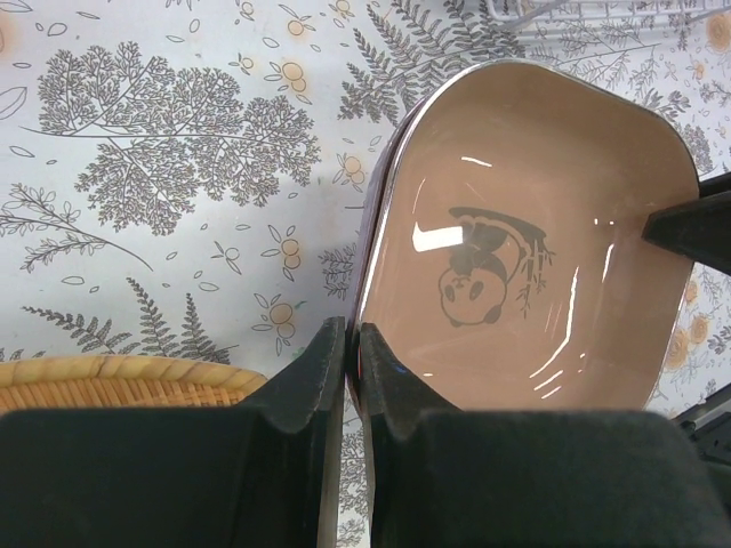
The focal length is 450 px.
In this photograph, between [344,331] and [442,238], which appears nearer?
[344,331]

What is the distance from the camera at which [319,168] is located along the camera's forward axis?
0.253 metres

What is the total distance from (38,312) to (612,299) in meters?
0.260

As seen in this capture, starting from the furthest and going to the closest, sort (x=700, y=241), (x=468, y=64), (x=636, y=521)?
(x=468, y=64)
(x=700, y=241)
(x=636, y=521)

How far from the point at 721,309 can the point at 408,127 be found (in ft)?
1.540

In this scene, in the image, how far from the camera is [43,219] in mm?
198

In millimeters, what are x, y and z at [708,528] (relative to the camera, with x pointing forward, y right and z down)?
(29, 23, 16)

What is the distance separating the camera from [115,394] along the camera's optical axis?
7.55 inches

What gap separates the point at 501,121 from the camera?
0.169m

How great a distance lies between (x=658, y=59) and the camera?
1.250 ft

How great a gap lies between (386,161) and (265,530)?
10.9 centimetres

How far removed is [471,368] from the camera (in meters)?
0.192

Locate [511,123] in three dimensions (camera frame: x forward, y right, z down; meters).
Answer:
(0.170, 0.059, -0.059)

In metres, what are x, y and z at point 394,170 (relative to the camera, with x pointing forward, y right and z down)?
(0.132, 0.011, -0.032)

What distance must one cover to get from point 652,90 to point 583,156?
10.75 inches

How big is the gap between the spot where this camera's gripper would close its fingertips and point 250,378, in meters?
0.071

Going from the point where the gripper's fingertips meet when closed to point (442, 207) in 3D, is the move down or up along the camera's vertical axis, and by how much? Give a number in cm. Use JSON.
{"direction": "up", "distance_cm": 4.6}

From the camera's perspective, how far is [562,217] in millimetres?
197

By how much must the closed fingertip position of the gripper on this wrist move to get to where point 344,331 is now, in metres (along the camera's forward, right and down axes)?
(-0.015, -0.002, -0.002)

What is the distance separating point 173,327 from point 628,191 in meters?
0.220

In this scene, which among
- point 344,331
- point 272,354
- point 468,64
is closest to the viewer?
point 344,331

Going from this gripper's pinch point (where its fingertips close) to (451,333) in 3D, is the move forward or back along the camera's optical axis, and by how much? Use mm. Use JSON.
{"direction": "forward", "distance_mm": 37}

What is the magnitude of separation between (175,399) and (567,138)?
200 millimetres

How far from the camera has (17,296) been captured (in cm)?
19.4

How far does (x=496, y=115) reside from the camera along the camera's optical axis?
0.545 feet

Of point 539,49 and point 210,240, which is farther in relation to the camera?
point 539,49

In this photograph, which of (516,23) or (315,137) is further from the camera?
(516,23)
